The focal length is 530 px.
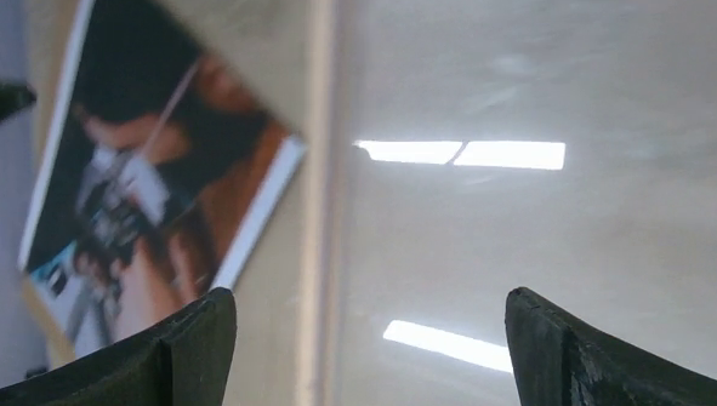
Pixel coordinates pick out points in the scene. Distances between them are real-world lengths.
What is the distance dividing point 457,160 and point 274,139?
14.1cm

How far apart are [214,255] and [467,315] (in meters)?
0.221

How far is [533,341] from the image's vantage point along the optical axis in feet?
0.400

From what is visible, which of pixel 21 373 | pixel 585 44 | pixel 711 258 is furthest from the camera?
pixel 21 373

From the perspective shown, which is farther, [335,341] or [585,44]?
[335,341]

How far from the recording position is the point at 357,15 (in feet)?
1.067

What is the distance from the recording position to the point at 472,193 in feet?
0.949

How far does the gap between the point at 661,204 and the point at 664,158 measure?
0.82 inches

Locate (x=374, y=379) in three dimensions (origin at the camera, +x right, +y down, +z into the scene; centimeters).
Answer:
(1.0, 11.7, 34.1)

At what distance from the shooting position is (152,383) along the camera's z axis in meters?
0.092

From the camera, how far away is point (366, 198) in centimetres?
33.1

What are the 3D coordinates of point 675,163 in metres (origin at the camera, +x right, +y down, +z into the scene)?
(0.141, -0.018, 0.230)

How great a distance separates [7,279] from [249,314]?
420 millimetres

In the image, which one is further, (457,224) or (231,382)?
(231,382)

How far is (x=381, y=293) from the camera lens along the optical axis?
0.331 meters

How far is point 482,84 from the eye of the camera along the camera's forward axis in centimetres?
28.1

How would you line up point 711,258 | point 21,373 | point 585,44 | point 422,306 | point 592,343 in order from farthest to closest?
1. point 21,373
2. point 422,306
3. point 585,44
4. point 711,258
5. point 592,343

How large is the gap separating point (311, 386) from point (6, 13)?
1.800ft

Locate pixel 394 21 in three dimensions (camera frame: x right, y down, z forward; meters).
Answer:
(0.021, -0.104, 0.310)

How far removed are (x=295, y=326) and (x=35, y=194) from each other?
0.401m

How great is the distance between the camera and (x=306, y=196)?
1.185ft

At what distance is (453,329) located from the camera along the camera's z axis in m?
0.303
